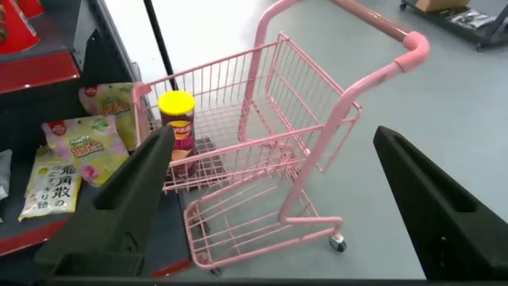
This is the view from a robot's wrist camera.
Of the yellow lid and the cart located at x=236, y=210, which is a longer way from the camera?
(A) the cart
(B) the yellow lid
A
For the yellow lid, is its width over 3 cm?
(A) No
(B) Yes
B
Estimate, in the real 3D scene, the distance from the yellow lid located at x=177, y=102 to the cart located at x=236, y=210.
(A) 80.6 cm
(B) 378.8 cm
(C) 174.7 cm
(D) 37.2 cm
A
